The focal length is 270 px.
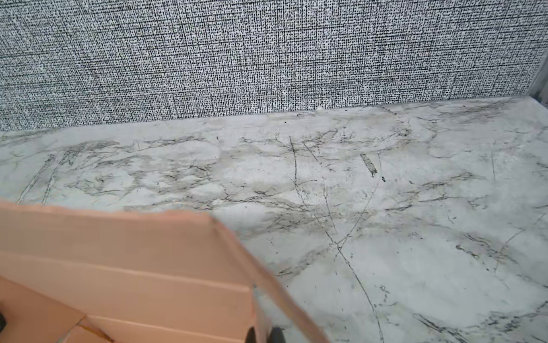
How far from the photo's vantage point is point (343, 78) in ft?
1.504

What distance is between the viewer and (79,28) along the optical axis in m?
0.442

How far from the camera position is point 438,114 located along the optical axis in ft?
1.456

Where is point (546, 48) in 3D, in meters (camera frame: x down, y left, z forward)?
(-0.166, -0.400, 0.415)

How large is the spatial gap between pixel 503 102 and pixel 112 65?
0.657 metres

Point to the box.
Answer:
(143,292)

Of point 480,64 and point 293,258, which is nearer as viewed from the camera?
point 293,258

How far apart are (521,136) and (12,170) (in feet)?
2.468

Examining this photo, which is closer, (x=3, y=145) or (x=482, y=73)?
(x=482, y=73)

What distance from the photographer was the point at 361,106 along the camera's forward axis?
1.579ft

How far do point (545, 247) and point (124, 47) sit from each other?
0.598 m

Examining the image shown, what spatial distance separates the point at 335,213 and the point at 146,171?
0.270 m

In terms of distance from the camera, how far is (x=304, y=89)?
47.2cm

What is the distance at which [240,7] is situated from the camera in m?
0.417

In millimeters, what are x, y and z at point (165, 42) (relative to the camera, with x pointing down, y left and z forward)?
(-192, 175, 449)

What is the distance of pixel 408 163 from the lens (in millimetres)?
357

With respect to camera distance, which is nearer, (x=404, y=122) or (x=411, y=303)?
(x=411, y=303)

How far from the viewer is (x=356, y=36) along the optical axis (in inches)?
16.81
